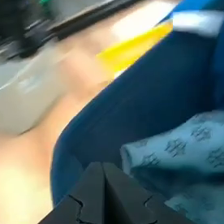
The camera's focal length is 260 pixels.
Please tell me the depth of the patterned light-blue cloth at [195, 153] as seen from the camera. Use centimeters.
Roughly 16.5 cm
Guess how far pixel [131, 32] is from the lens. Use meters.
Roughly 0.558 m
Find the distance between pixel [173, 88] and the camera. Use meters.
Roughly 0.185 m
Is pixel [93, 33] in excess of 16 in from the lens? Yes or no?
Yes
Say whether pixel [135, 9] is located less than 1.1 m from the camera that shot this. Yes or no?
Yes
